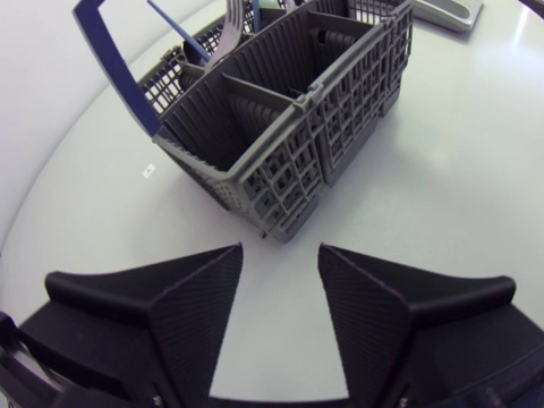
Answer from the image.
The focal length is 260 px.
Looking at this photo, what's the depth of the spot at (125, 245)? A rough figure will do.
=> Maybe 259 millimeters.
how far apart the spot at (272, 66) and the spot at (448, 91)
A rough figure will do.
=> About 214 millimeters, straight-line.
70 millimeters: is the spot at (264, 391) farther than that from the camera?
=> Yep
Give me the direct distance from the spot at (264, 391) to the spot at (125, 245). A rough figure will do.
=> Just about 212 millimeters.
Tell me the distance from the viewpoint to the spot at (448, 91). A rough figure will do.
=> 229 millimeters, roughly.
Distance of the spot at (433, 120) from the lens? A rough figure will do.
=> 219 millimeters, roughly.
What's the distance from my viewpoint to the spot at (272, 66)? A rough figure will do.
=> It's roughly 180 millimeters from the lens.
